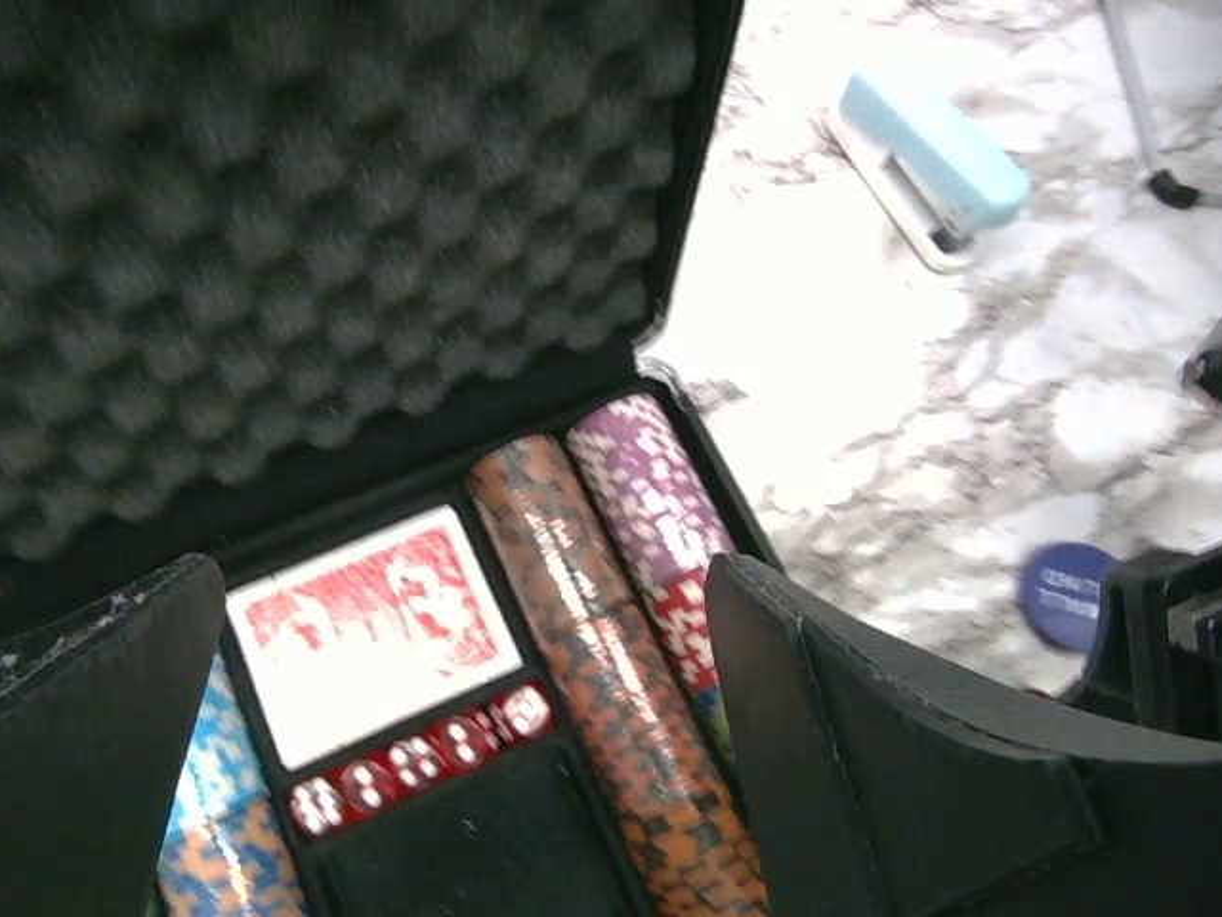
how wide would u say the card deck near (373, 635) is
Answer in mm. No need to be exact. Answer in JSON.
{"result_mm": 90}
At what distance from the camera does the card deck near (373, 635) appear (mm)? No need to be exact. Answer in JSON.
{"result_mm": 301}
